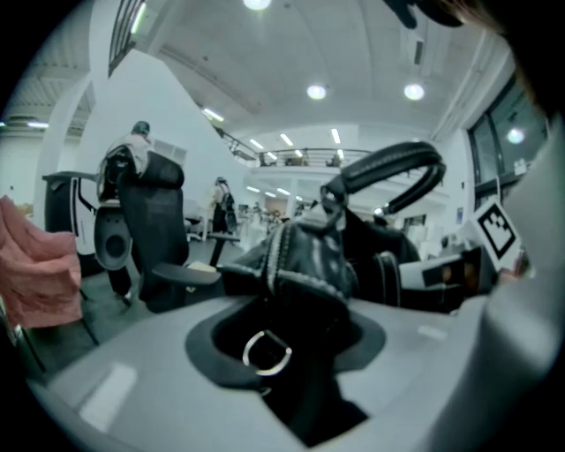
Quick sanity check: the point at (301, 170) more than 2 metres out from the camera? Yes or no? Yes.
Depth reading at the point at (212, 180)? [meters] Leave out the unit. 2.94
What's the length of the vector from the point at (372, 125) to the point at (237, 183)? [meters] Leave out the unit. 5.26
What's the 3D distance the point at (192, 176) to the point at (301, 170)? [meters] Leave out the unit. 3.55
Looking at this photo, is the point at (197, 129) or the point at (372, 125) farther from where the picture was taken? point at (372, 125)
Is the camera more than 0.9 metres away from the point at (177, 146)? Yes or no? Yes.
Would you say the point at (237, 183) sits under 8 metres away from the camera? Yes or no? Yes.
